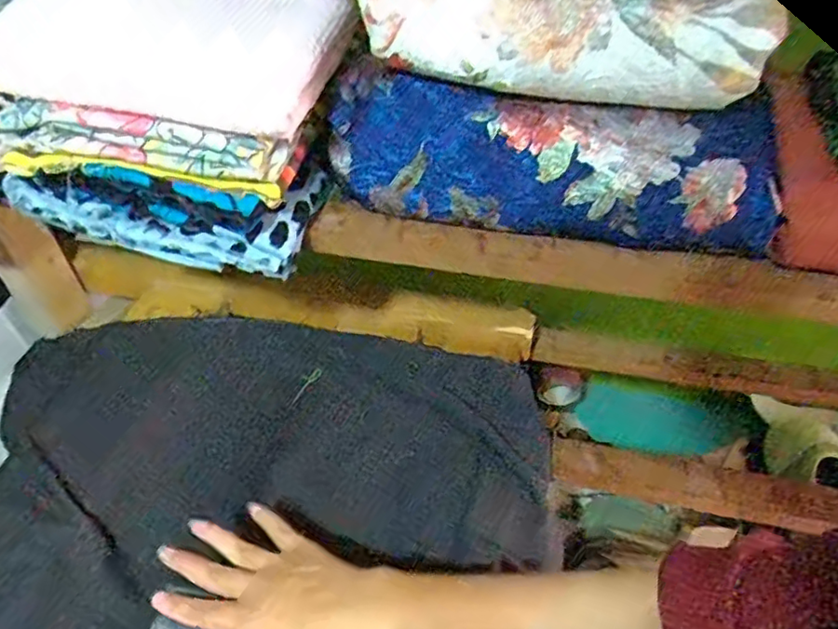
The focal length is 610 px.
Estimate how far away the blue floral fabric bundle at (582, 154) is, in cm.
39.7
